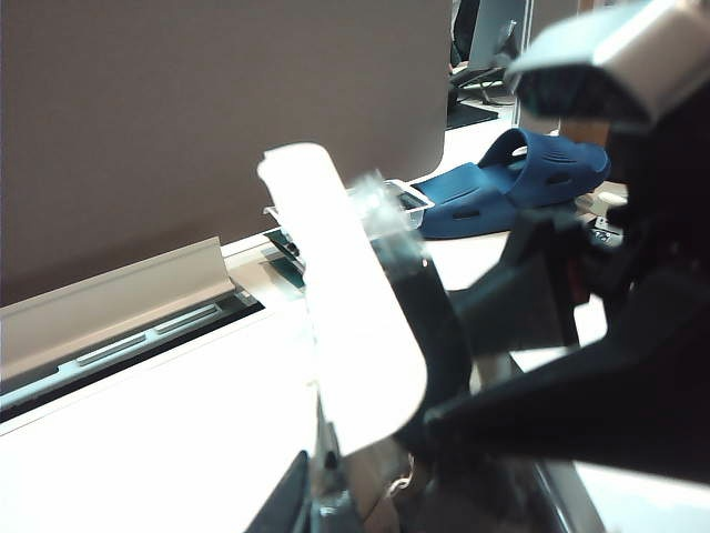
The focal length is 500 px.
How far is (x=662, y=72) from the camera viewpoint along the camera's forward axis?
131 millimetres

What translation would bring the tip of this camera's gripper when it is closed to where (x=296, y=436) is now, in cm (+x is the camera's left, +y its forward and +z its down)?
(4.5, 30.8, 9.7)

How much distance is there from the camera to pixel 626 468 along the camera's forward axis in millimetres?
143

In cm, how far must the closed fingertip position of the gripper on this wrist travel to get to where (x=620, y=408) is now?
8.9

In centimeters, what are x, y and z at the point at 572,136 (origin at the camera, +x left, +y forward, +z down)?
(-31.7, 76.9, -20.0)

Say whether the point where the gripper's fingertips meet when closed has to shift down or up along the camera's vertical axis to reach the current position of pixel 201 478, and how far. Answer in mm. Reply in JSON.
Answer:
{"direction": "down", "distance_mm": 117}

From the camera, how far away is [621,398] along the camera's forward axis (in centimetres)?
13.6

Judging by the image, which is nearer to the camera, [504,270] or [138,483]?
[504,270]

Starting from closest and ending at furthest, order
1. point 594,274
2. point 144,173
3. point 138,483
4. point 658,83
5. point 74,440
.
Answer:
point 658,83
point 594,274
point 138,483
point 74,440
point 144,173

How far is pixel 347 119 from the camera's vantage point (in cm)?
69.0

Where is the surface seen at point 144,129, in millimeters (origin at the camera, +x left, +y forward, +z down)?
(231, 533, -146)

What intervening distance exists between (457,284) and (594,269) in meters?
0.382

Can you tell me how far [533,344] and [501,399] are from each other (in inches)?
2.97

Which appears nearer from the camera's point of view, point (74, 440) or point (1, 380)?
point (74, 440)

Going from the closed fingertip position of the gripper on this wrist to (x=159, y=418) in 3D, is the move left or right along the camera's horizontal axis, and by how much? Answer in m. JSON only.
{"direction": "left", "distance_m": 0.165}

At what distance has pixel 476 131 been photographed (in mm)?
1124

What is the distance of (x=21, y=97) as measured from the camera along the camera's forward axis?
456mm

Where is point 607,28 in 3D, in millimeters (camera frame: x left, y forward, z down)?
(-66, 137, -65)

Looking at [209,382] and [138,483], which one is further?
[209,382]

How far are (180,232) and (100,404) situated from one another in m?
0.225

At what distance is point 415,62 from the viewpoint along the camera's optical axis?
2.384ft

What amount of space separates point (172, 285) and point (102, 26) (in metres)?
0.271

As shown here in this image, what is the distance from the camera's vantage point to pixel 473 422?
0.148 metres

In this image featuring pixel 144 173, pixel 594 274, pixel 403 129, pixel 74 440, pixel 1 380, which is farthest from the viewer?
pixel 403 129

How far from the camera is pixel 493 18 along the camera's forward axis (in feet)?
3.805

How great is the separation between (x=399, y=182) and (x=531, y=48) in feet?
1.536
